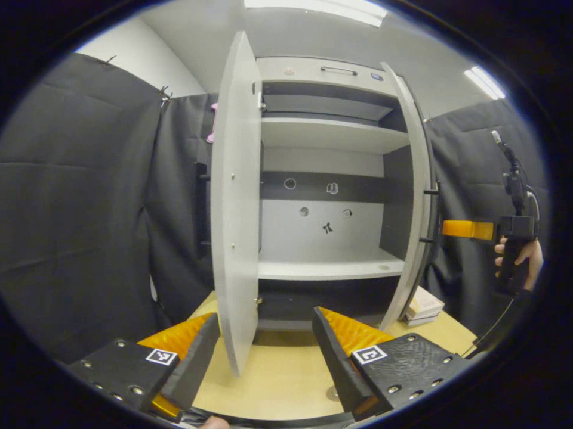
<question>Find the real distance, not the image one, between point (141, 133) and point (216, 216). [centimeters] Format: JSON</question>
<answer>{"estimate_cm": 106.0}</answer>
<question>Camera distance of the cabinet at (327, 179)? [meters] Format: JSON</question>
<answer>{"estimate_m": 0.747}</answer>
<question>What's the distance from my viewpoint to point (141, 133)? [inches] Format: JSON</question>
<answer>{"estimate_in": 29.9}</answer>
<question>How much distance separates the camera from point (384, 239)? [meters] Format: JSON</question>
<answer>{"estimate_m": 0.742}</answer>
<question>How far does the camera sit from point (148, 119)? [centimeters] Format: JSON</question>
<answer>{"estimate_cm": 79.0}</answer>
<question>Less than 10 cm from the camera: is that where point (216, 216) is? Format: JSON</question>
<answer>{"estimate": false}</answer>
